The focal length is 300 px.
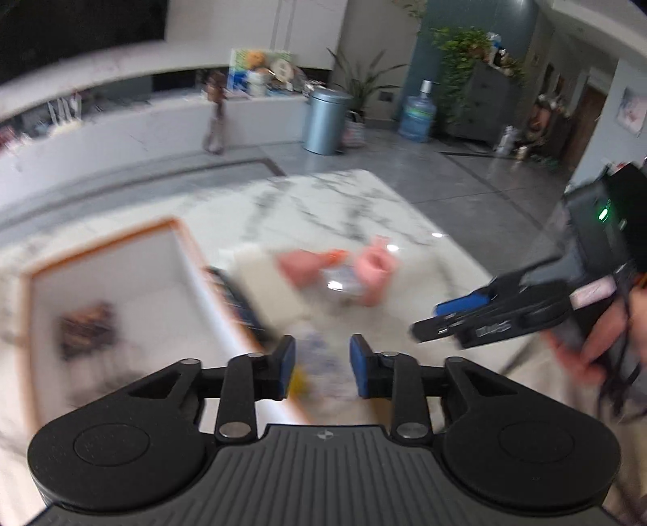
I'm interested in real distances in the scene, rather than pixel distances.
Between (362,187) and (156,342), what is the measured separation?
53.3 centimetres

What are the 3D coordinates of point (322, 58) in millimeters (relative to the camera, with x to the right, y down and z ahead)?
(-24, -1481, 1695)

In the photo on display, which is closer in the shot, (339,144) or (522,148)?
(339,144)

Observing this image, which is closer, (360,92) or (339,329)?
(339,329)

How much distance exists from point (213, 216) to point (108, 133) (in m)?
1.280

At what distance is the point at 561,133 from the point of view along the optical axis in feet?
11.306

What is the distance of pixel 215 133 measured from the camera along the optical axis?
1.500 m

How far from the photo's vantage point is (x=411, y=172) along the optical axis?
184.0 cm

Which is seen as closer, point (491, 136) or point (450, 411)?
point (450, 411)

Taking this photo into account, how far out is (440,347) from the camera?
0.388 meters

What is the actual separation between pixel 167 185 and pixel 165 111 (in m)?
0.434

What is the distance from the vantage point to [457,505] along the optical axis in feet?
0.124

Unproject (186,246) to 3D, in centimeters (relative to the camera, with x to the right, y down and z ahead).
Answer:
(-14.6, -2.9, 29.4)

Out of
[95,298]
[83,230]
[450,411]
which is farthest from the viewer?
[83,230]

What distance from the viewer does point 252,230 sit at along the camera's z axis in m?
0.493

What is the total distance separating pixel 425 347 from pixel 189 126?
1.612 meters

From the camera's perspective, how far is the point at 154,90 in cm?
132.9

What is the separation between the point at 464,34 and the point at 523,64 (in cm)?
163.6

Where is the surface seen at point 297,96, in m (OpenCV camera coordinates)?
(-0.171, -1.098, 1.636)

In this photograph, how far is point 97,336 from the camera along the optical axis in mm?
274

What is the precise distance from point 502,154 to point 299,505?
4.009 metres

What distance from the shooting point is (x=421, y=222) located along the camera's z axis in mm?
610

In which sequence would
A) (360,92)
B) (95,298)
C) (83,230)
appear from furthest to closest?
(360,92) → (83,230) → (95,298)
